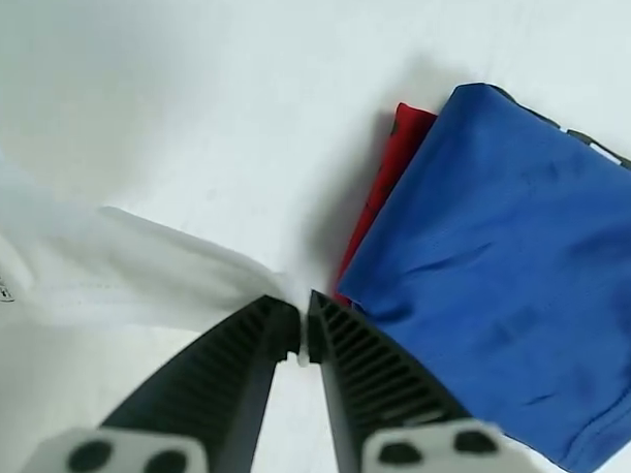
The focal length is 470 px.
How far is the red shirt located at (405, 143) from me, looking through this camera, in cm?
23.5 centimetres
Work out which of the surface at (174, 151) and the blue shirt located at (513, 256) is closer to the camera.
the blue shirt located at (513, 256)
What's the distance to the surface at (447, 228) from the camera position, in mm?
195 millimetres
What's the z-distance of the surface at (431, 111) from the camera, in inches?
10.0 inches
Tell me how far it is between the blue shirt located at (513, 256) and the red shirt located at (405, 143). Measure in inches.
3.0 inches
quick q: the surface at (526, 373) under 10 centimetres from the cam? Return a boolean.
false
